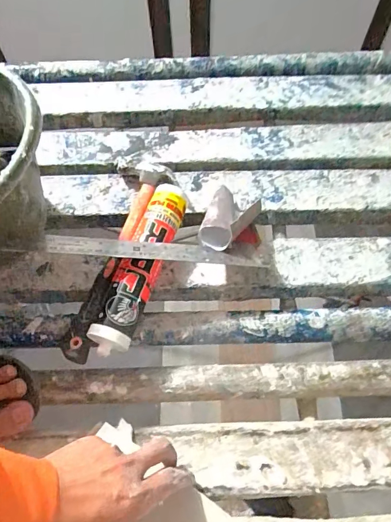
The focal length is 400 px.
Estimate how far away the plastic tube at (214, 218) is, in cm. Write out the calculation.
Edges: (227, 188), (205, 246)
Physical size: about 8.1 cm
Apparent size = sqrt((227 - 205)^2 + (246 - 188)^2) = 62 px
Distance = focal length * physical size / apparent size = 400 * 8.1 / 62 = 52.3 cm
